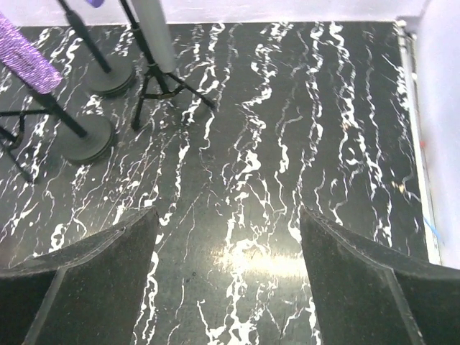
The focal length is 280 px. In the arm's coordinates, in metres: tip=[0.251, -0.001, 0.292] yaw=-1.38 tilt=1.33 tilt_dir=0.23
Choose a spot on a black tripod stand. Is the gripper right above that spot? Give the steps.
Black tripod stand: pixel (155, 75)
Going straight down, the gripper lands at: (256, 277)
Gap right in the picture ≈ -0.158 m
Gap up in the picture ≈ 0.324 m
Picture right, in the arm's axes = (cos(yaw), sin(yaw)) = (cos(-1.38), sin(-1.38)) = (0.190, -0.982)
Picture up, in the arm's axes = (-sin(yaw), cos(yaw)) = (0.982, 0.190)
Move = gap right × picture right + gap up × picture up = -0.158 × (0.190, -0.982) + 0.324 × (0.982, 0.190) = (0.288, 0.217) m
Target = tip + move = (0.251, -0.001) + (0.288, 0.217) = (0.539, 0.216) m
Length of the move = √(0.288² + 0.217²) = 0.361 m
Lined up (within 0.02 m)? 0.361 ≥ 0.02, so no
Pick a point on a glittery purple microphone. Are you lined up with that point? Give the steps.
Glittery purple microphone: pixel (21, 57)
Going straight down, the gripper lands at: (256, 277)
Gap right in the picture ≈ -0.255 m
Gap up in the picture ≈ 0.220 m
Picture right, in the arm's axes = (cos(yaw), sin(yaw)) = (cos(-1.38), sin(-1.38)) = (0.190, -0.982)
Picture up, in the arm's axes = (-sin(yaw), cos(yaw)) = (0.982, 0.190)
Move = gap right × picture right + gap up × picture up = -0.255 × (0.190, -0.982) + 0.220 × (0.982, 0.190) = (0.168, 0.292) m
Target = tip + move = (0.251, -0.001) + (0.168, 0.292) = (0.419, 0.291) m
Length of the move = √(0.168² + 0.292²) = 0.337 m
Lined up (within 0.02 m)? 0.337 ≥ 0.02, so no
